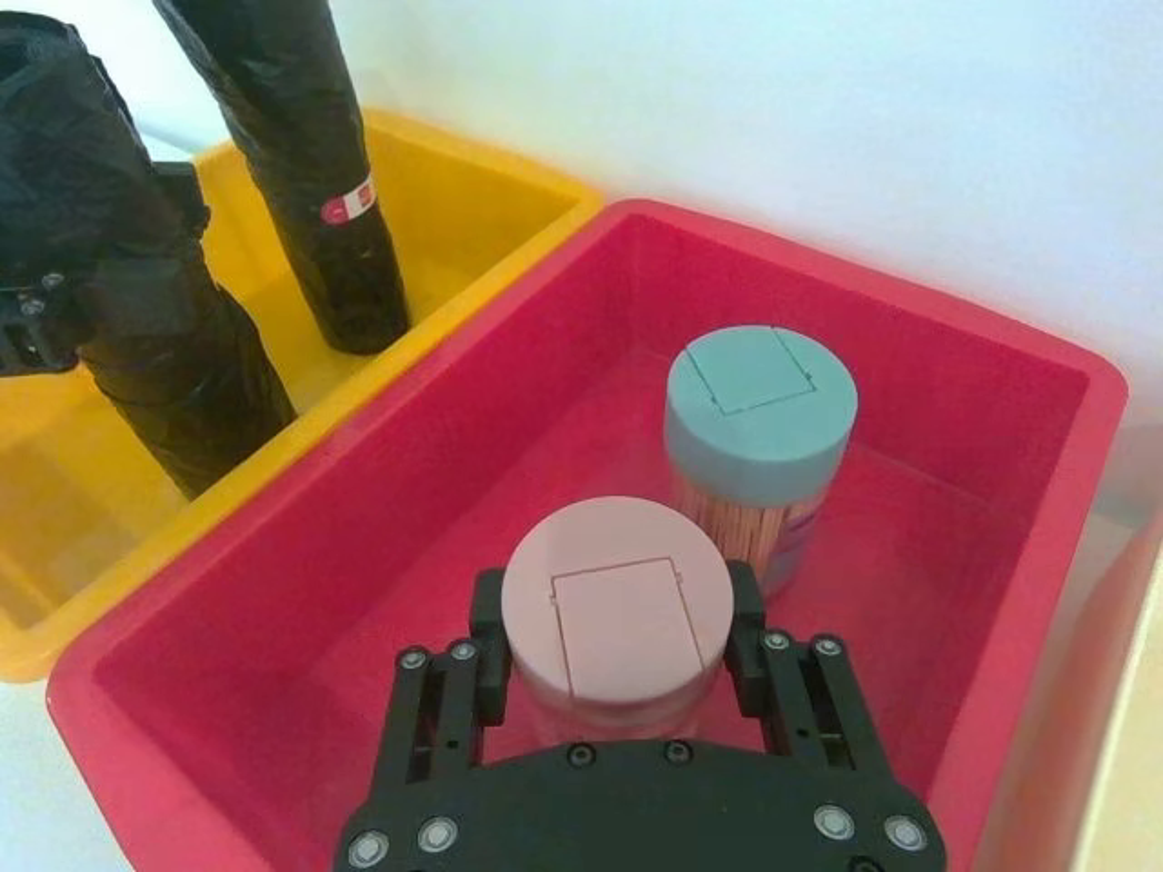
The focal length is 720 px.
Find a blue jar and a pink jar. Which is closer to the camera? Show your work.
Blue jar: at (760, 427), depth: about 17.9 cm
Pink jar: at (611, 616), depth: about 14.0 cm
Depths: 14.0 < 17.9
Closer to the camera: pink jar
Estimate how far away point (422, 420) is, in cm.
21.9
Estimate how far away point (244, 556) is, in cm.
18.3
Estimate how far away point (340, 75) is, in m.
0.246
